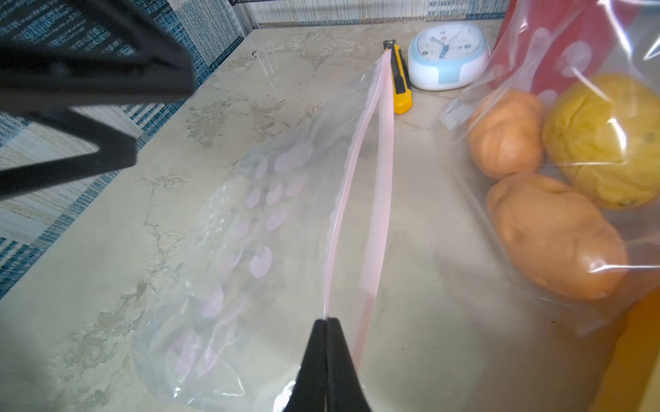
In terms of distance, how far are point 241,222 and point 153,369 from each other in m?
0.16

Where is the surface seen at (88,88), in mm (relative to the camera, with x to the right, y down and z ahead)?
(-54, -25, 53)

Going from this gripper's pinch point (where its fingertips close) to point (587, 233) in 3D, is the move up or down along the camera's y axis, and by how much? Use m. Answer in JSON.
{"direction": "up", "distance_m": 0.034}

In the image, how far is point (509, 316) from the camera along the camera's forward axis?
0.599ft

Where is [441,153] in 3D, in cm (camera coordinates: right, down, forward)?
(13.5, -5.5, 27.1)

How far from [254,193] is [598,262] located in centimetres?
31.3

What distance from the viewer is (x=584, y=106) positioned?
0.16 m

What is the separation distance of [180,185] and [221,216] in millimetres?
105

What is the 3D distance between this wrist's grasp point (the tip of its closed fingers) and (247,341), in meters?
0.16

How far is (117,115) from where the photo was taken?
0.44 metres

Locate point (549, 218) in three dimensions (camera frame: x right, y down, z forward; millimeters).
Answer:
(151, 9, 156)

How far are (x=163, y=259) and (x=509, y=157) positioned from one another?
391 millimetres

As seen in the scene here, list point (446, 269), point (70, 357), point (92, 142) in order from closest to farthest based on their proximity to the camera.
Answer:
1. point (92, 142)
2. point (446, 269)
3. point (70, 357)

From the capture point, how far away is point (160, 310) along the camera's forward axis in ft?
0.85

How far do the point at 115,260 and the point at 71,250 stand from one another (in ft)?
0.33

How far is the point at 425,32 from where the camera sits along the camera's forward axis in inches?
13.34

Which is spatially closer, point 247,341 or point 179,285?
point 247,341

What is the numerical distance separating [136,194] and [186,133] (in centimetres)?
12.6

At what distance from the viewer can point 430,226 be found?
232 millimetres

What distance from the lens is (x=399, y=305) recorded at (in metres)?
0.20

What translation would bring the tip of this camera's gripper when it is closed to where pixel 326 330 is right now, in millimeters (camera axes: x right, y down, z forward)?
(-1, -7, -10)

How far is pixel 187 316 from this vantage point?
248 millimetres

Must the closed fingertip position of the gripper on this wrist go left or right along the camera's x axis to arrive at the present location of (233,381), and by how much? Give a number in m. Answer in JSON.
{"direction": "left", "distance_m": 0.084}

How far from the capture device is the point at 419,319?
196mm

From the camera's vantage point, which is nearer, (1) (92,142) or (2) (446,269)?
(1) (92,142)

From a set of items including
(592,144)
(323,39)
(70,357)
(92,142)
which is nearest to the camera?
(92,142)

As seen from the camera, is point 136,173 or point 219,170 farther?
point 136,173
